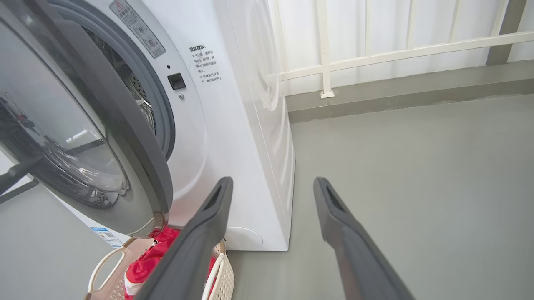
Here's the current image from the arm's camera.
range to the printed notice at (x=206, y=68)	0.285 m
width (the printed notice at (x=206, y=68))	0.033 m
